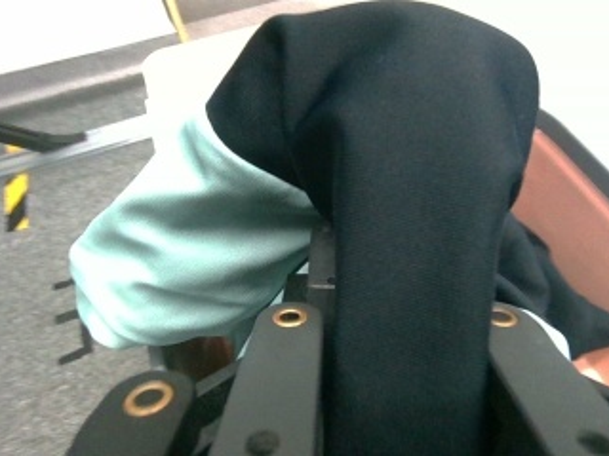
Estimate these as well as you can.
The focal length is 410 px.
From where this photo was taken, how far away is pixel (46,118)?
From the lens, pixel (46,118) is about 49 in away.
Estimate the distance that separates pixel (46,118) and pixel (467,356).
The actual distance between pixel (46,118) and pixel (467,356) is close to 57 in.
hey which is further back, pixel (284,407) or pixel (122,59)
When pixel (284,407) and pixel (122,59) are compared by camera distance, the farther is pixel (122,59).
What's the distance to pixel (484,293) from the camera position?
Along the camera's viewing axis, pixel (484,293) is 3 in out.
